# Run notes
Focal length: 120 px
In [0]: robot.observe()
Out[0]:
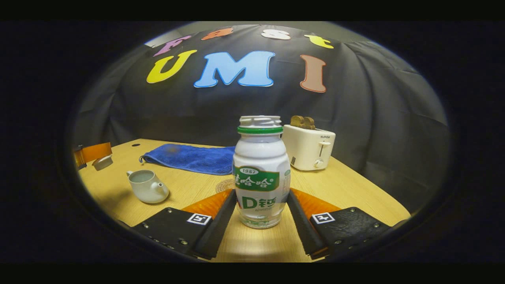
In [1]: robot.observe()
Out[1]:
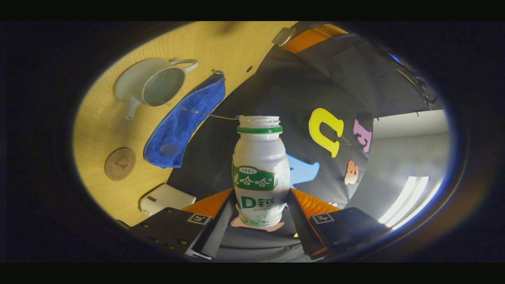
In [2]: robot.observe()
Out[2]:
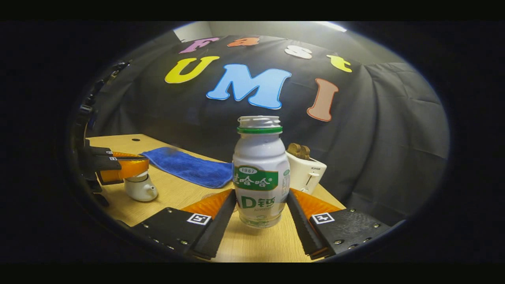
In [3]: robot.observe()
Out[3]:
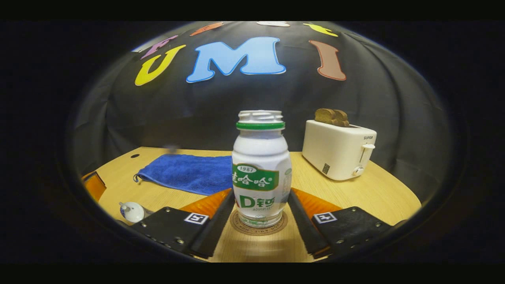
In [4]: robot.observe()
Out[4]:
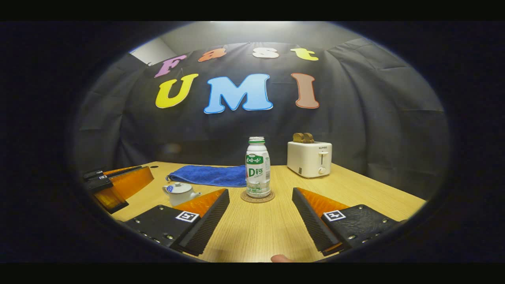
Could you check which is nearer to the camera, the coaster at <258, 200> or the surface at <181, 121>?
coaster at <258, 200>
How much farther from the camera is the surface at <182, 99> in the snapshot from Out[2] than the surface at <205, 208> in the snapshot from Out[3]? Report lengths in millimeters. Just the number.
411
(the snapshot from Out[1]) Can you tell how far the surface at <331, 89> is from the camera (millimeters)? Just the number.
495
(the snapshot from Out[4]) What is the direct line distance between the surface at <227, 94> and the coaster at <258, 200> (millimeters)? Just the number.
576
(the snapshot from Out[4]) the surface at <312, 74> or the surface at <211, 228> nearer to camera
surface at <211, 228>
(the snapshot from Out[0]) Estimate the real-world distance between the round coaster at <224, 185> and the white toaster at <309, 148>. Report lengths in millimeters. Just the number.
267
